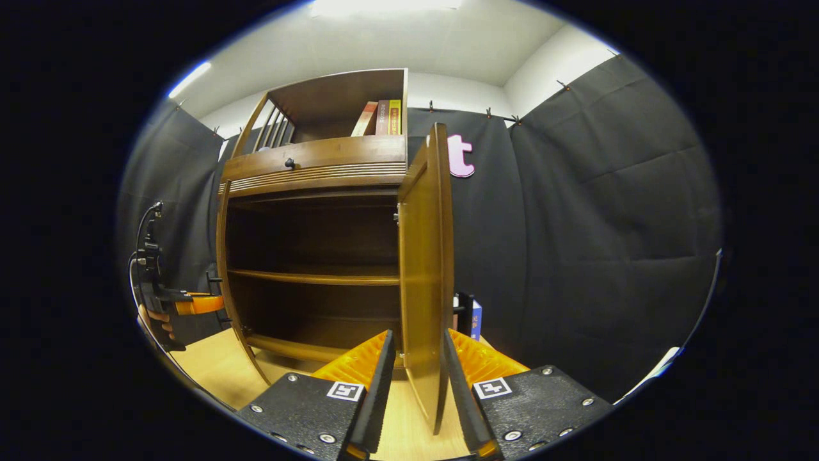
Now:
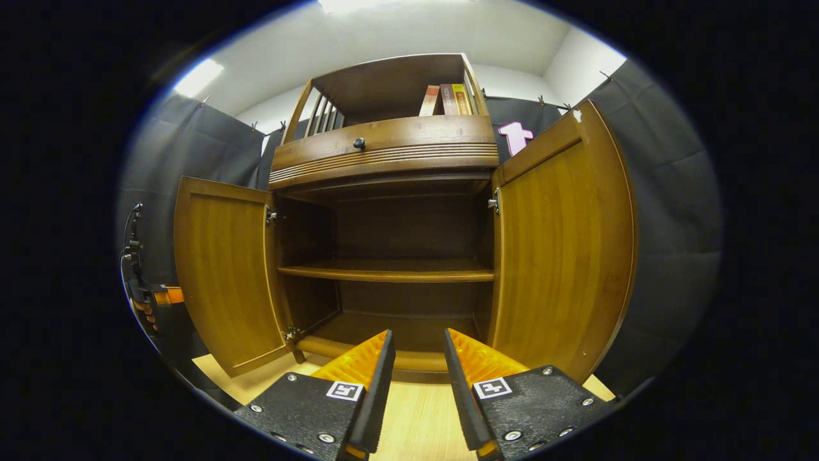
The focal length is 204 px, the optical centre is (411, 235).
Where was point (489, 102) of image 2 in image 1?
[436, 114]
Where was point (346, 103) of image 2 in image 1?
[297, 114]
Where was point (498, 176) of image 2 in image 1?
[400, 193]
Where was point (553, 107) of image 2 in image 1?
[499, 119]
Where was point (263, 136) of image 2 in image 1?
[223, 140]
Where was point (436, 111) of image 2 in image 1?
[368, 128]
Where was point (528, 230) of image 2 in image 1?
[411, 240]
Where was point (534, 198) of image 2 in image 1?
[412, 214]
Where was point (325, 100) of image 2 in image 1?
[278, 111]
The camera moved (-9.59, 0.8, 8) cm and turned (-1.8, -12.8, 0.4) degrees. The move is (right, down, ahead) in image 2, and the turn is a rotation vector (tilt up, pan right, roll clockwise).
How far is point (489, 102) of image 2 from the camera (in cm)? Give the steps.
In image 1: (436, 114)
Lens distortion: too large to triangulate
Depth by eye ≈ 93.4 cm
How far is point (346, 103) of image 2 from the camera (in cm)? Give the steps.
In image 1: (297, 114)
Lens distortion: too large to triangulate
Depth by eye ≈ 79.0 cm
